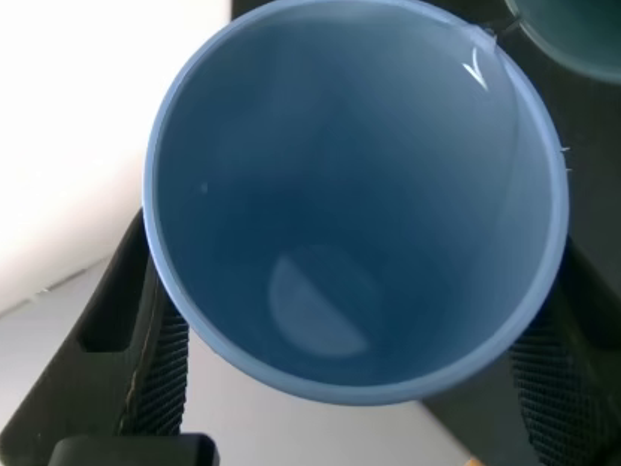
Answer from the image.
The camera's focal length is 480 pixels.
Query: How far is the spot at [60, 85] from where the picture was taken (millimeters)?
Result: approx. 372 millimeters
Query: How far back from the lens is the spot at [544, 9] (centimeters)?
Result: approx. 13.8 centimeters
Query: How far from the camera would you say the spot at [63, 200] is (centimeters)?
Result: approx. 46.5 centimeters
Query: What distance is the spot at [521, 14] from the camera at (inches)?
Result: approx. 5.2 inches
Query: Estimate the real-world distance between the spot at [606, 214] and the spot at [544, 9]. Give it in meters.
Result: approx. 0.143 meters
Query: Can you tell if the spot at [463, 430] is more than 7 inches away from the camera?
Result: yes
